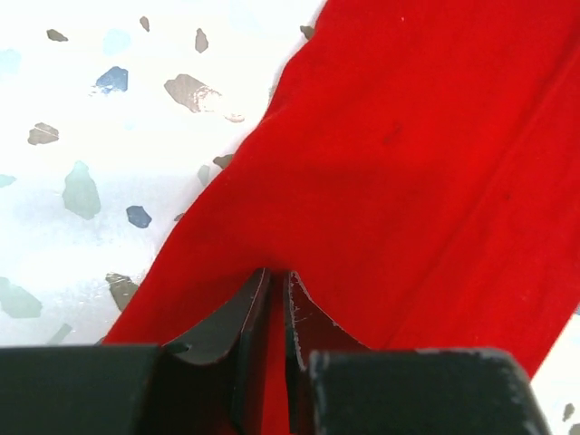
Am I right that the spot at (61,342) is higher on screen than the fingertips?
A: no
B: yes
A
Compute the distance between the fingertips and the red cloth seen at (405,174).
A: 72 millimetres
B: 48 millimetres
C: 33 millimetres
A
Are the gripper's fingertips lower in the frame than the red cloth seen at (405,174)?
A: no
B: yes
B
